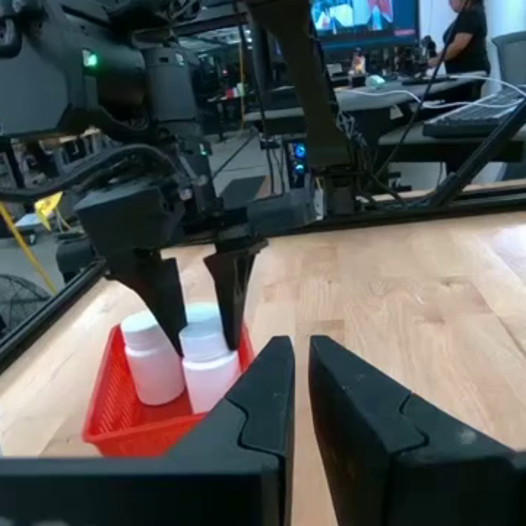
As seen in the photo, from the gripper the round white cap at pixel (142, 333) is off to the left.
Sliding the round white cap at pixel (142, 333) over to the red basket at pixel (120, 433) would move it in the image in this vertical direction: down.
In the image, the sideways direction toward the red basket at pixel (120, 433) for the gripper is left.
